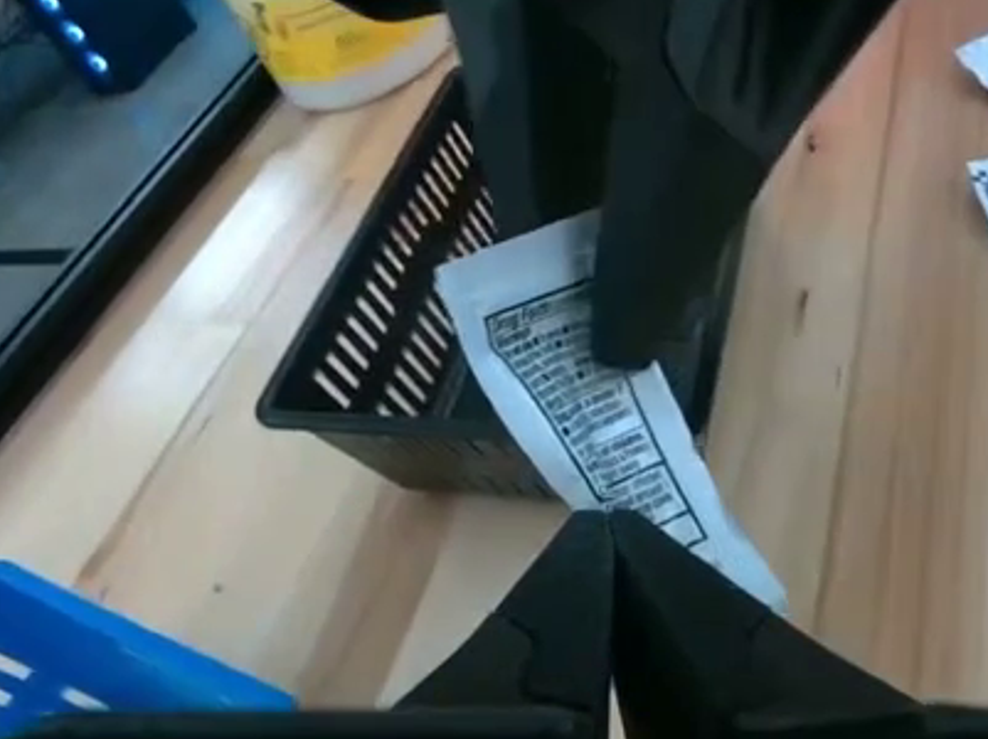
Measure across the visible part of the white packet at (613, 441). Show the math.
Physical size ≈ 2.2 cm
Endpoints: (544, 477), (678, 409)
Size in pixels = √((678 − 544)² + (477 − 409)²) = 150 px
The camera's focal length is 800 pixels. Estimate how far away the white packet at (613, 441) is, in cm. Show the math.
Distance from the camera = focal length × physical size / size in pixels = 800 × 2.2 / 150 = 11.7 cm
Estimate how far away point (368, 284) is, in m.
0.23
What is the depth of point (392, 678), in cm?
20.4
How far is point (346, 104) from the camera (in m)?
0.41
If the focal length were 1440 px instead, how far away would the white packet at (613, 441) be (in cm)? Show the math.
Distance from the camera = focal length × physical size / size in pixels = 1440 × 2.2 / 150 = 21.1 cm
